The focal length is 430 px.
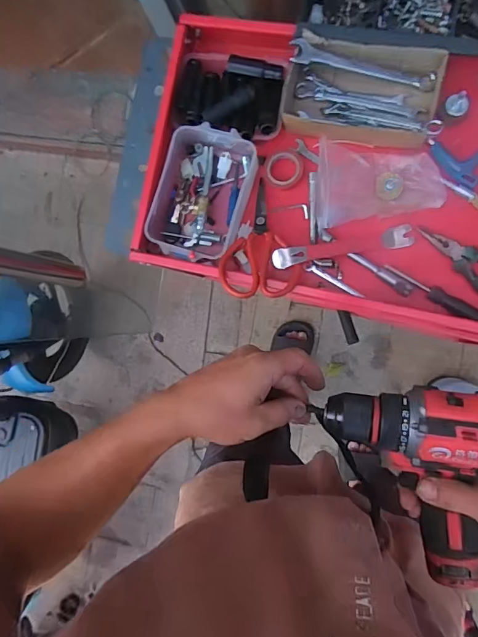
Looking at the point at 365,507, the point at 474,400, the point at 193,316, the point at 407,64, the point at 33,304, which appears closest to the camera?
the point at 474,400

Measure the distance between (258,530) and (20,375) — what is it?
37.68 inches

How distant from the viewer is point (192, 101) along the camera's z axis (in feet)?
2.024

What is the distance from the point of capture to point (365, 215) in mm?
599

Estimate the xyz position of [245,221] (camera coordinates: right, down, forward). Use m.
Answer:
(0.010, -0.144, 0.639)

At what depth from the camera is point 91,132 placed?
1.310 meters

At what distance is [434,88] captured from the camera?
1.904 feet

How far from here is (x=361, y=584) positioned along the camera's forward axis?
11.31 inches

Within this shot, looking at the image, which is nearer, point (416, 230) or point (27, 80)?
point (416, 230)

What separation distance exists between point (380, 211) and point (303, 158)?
0.133 meters

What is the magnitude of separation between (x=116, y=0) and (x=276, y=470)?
4.467ft

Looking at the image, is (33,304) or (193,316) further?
(193,316)

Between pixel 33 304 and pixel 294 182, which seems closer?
pixel 294 182

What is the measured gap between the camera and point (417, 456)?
1.106 ft

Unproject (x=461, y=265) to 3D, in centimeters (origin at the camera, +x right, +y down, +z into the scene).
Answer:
(29.9, -7.2, 58.1)

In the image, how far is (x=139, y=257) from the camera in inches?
24.71

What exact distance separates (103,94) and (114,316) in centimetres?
68.2

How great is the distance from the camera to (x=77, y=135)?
1366mm

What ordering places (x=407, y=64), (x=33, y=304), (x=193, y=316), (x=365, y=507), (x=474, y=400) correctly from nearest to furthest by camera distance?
(x=474, y=400) < (x=365, y=507) < (x=407, y=64) < (x=33, y=304) < (x=193, y=316)

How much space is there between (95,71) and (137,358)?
2.919 ft

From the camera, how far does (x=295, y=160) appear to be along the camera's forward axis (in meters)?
0.622

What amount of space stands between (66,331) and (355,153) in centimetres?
101.9

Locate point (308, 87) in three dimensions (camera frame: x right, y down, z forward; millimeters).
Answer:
(99, -328, 612)
